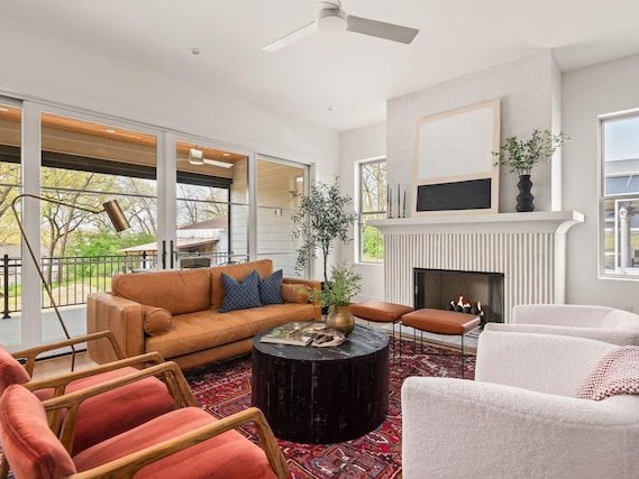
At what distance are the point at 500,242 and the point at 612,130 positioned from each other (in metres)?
1.72

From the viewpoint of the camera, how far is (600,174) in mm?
3916

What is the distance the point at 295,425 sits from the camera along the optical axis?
2048 mm

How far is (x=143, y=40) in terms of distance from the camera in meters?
3.57

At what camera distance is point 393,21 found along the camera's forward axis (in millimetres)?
3238

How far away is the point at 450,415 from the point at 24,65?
4224mm

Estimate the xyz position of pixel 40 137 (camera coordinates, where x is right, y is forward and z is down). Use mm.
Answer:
(-2555, 3512, -939)

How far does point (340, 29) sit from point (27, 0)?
2.56m

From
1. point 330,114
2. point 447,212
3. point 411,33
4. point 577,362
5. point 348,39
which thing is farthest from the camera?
point 330,114

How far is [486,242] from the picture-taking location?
400 centimetres

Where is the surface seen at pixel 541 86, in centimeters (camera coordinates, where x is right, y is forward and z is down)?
(226, 371, -155)

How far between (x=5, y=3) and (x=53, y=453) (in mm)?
3762

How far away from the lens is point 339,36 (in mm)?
3472

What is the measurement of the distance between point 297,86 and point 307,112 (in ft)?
2.92

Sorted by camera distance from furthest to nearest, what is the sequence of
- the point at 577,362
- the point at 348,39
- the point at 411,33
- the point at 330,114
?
1. the point at 330,114
2. the point at 348,39
3. the point at 411,33
4. the point at 577,362

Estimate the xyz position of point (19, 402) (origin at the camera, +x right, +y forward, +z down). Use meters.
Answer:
(-0.81, 1.03, 0.44)

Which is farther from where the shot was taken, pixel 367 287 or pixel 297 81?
pixel 367 287

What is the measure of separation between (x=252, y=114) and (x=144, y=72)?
56.5 inches

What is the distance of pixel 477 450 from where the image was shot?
977 millimetres

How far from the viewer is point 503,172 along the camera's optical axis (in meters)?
3.96

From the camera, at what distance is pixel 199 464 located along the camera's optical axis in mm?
1190

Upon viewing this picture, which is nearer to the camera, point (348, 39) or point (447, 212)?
point (348, 39)
